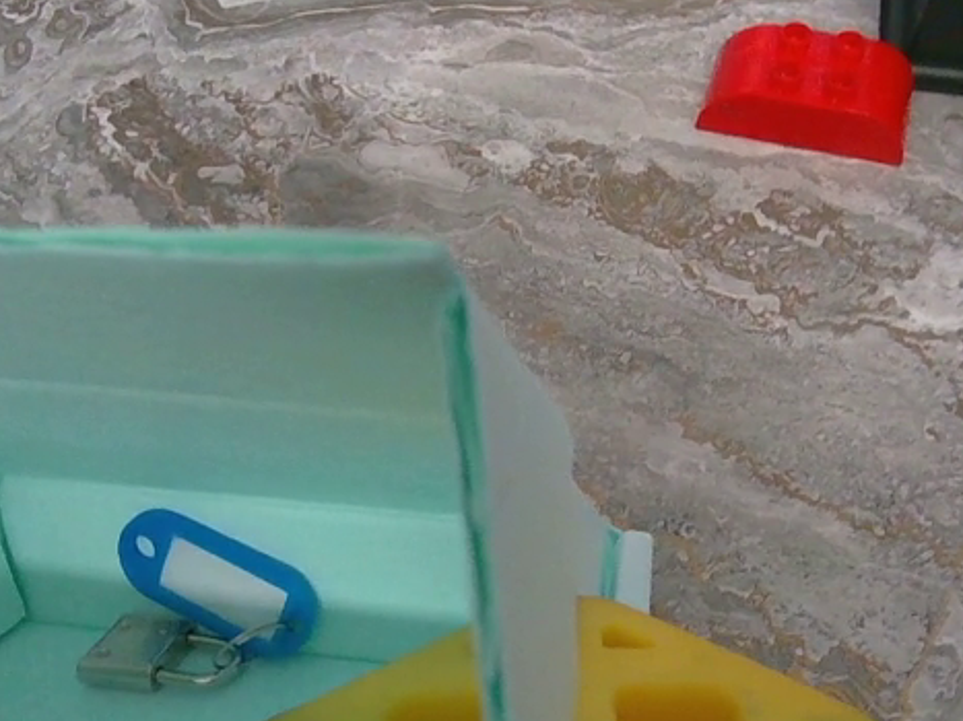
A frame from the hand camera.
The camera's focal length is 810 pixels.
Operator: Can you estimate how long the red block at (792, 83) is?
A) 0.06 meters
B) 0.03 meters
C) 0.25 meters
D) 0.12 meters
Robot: A) 0.06 meters
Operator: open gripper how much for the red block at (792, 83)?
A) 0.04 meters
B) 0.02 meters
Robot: A) 0.04 meters
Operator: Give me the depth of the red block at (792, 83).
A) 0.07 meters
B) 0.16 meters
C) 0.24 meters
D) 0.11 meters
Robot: C) 0.24 meters
